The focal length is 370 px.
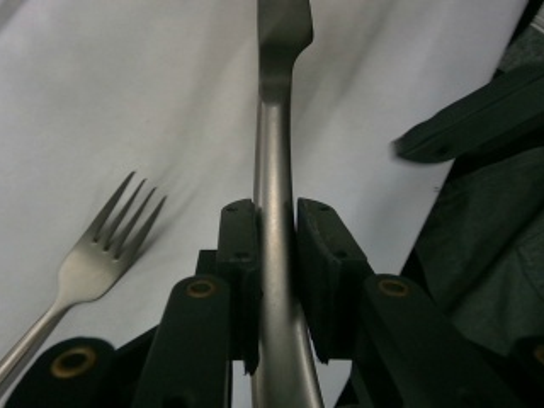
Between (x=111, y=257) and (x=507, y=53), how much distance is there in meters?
0.243

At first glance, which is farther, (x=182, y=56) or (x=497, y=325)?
(x=497, y=325)

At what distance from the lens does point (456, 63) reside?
0.212 meters

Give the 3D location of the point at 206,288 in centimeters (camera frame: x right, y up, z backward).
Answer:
(-1.2, -1.6, -6.8)

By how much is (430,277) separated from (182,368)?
0.242 metres

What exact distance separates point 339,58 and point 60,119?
0.461 feet

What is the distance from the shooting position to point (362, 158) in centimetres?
19.2

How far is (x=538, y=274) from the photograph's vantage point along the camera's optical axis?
251mm

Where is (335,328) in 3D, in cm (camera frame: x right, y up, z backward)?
(1.2, -2.4, -7.1)

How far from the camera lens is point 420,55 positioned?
208 mm

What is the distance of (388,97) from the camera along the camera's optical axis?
200 mm

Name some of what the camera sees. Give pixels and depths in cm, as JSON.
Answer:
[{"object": "fork", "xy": [84, 262], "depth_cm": 15.4}, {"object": "table knife", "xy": [274, 196], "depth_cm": 9.2}]

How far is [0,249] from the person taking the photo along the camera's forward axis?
5.80 inches

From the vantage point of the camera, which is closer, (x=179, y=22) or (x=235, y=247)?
(x=235, y=247)

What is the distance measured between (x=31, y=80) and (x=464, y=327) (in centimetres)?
28.1

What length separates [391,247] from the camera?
0.190 meters

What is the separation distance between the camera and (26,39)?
0.159 meters

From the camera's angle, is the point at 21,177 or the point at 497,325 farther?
the point at 497,325
